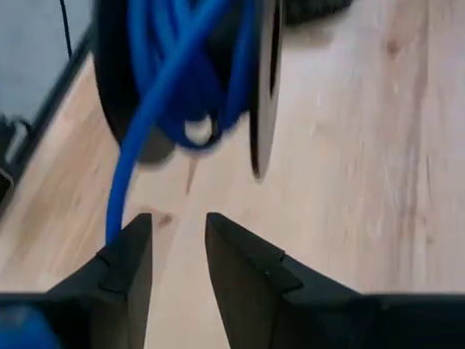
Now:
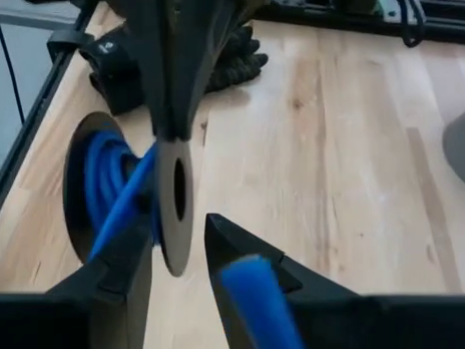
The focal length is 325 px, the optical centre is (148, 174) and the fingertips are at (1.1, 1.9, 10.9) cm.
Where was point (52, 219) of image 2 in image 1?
[97, 150]
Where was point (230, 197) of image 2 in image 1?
[299, 147]
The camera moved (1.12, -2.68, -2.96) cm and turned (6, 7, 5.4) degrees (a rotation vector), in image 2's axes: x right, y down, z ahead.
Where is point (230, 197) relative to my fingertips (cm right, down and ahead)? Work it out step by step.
Match in image 1: (299, 147)
Lens distortion: small
With the camera's turn undone = (299, 147) rotated by (-6, -7, -5.4) degrees = (251, 170)
Parallax in y = 170 - 197 = -27 px
Pixels from centre = 170 - 174 = -4 px
Depth = (focal length * move down - pixels from centre * move ahead) / parallax = (325 * (-2.68) - (-4) * (-2.96)) / (-27) = (-871 - 11.84) / (-27) = -882.84 / (-27) = 32.7 cm
Right of the camera = (x - centre x) * depth / focal length = (230 - 148) * 32.7 / 325 = 8.3 cm
Down from the camera = (y - centre y) * depth / focal length = (197 - 174) * 32.7 / 325 = 2.3 cm
From the fingertips = (right, down, depth) - fingertips = (8.3, 2.3, 32.7) - (1.1, 1.9, 10.9) = (7.2, 0.4, 21.8) cm
Would the fingertips close on that exact spot? no
